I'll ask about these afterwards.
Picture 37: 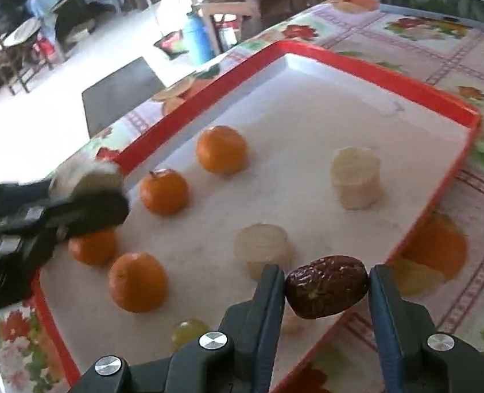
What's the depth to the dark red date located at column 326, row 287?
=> roughly 0.110 m
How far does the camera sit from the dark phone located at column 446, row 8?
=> roughly 0.319 m
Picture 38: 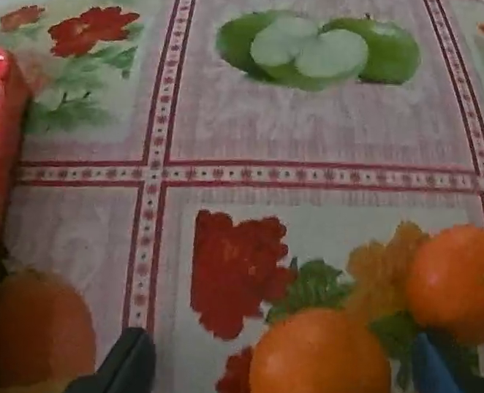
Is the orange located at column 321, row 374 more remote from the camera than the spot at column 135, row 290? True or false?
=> false
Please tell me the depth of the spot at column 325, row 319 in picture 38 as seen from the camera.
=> roughly 0.101 m
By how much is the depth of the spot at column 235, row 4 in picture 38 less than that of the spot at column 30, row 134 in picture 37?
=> 1.993 m
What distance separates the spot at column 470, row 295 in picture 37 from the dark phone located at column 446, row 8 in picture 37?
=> roughly 0.343 m
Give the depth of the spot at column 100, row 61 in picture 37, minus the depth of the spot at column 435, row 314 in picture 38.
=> 2.448 m
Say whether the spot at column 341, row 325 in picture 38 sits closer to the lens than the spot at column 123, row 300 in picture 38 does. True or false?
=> true
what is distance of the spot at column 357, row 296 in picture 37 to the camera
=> roughly 0.111 m
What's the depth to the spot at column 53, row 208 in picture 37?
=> roughly 0.127 m
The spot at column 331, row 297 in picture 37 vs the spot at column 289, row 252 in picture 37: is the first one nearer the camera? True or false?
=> true
